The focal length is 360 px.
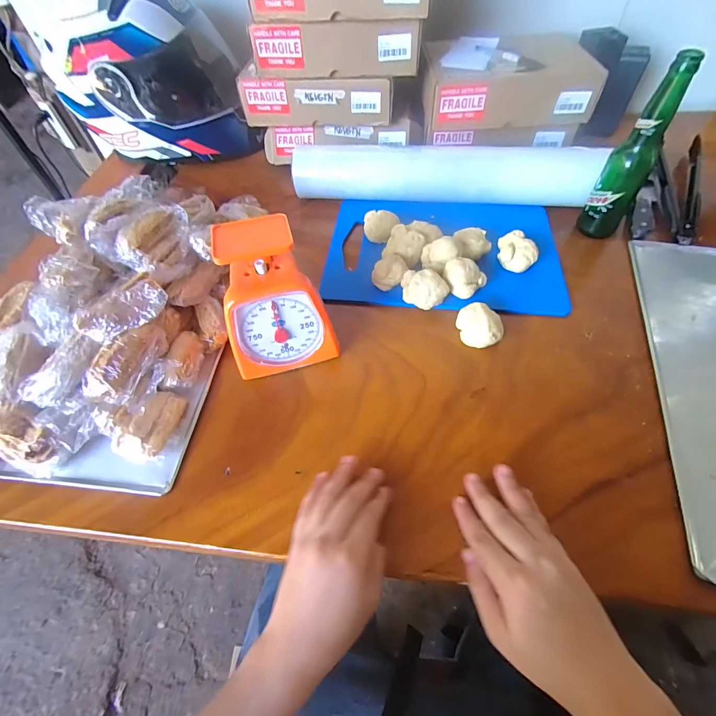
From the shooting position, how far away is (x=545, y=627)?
25.0 cm

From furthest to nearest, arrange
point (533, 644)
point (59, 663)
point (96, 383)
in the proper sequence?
point (59, 663) → point (96, 383) → point (533, 644)

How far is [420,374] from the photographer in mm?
435

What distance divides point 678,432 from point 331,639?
0.388 meters

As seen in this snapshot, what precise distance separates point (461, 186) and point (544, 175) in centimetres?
12.3

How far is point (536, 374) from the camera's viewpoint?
42.6 centimetres

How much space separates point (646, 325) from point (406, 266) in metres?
0.309

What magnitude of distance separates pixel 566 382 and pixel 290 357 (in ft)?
1.064

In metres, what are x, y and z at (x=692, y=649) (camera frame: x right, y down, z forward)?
(0.445, 0.389, 0.483)

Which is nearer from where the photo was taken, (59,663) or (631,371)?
(631,371)

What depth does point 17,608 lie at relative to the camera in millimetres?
927

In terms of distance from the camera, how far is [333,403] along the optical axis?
16.51 inches

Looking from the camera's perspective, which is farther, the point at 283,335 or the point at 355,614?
the point at 283,335

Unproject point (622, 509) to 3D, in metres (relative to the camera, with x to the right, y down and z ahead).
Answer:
(0.251, 0.143, 0.344)

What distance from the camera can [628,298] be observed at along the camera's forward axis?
0.484m

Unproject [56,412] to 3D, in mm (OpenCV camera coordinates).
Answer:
(-309, 55, 370)

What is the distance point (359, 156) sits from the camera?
59.8cm

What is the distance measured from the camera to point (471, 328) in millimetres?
442

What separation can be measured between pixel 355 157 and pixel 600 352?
18.45 inches

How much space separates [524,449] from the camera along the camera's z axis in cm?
37.8

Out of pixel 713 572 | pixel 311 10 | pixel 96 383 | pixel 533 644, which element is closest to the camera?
pixel 533 644

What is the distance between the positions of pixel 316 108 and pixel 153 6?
0.283m
